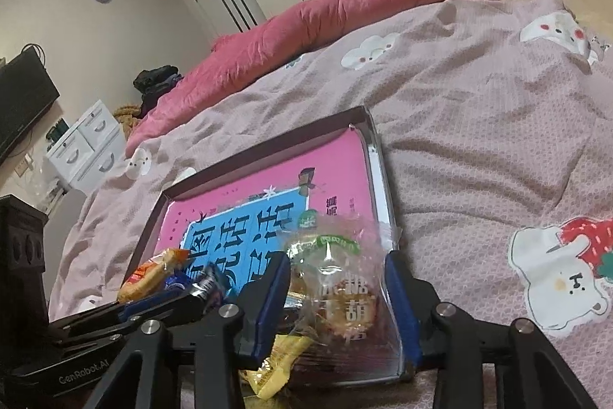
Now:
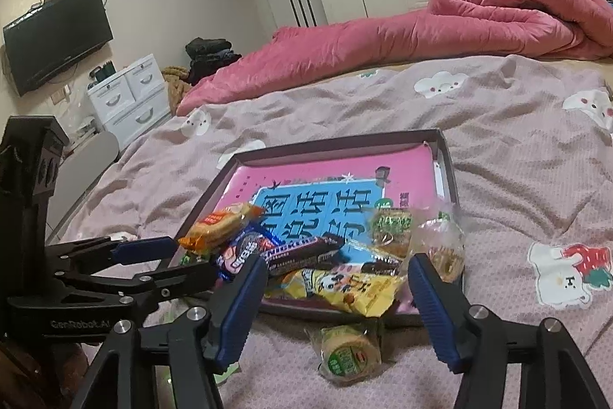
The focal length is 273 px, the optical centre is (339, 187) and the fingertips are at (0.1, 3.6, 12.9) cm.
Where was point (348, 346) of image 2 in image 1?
out of view
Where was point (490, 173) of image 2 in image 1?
[437, 146]
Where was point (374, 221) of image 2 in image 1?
[286, 249]
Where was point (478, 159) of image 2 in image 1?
[419, 131]
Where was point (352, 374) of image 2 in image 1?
out of view
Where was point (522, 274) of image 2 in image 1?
[503, 289]
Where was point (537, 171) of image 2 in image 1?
[503, 127]
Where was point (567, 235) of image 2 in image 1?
[561, 207]
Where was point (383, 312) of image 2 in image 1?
[276, 394]
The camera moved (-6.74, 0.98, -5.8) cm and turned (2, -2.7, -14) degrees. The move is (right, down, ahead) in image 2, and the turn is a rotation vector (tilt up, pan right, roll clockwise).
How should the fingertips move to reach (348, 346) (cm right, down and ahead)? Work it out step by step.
Match in image 1: out of view, so can't triangulate
Depth by eye ~ 15.3 cm
Right of the camera ~ 0.6 cm
Down from the camera ~ 10.2 cm
Offset = (right, down, depth) - fingertips = (0.6, 10.2, 15.3) - (0.1, 3.6, 12.9) = (0.5, 6.6, 2.4) cm
Between the fingers? no
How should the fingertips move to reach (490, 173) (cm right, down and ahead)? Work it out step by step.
Match in image 1: (437, 146)
Lens distortion: too large to triangulate
Depth by eye ~ 25.0 cm
Right of the camera ~ 15.5 cm
Down from the camera ~ -1.4 cm
Offset = (right, down, depth) - fingertips = (15.5, -1.4, 25.0) - (0.1, 3.6, 12.9) = (15.4, -5.0, 12.1) cm
Between the fingers? no
